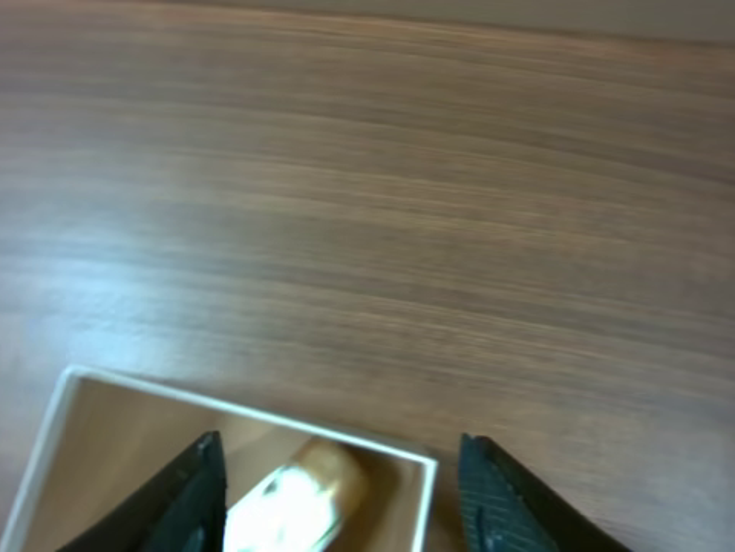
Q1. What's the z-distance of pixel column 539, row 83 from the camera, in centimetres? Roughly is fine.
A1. It's 39 centimetres away.

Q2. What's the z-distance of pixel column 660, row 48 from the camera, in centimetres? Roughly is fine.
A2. It's 39 centimetres away.

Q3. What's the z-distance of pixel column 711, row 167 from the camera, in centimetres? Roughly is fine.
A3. It's 36 centimetres away.

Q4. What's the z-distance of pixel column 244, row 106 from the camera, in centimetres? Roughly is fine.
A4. It's 39 centimetres away.

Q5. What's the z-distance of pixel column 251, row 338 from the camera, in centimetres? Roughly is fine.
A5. It's 35 centimetres away.

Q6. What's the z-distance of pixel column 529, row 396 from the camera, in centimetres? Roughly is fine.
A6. It's 33 centimetres away.

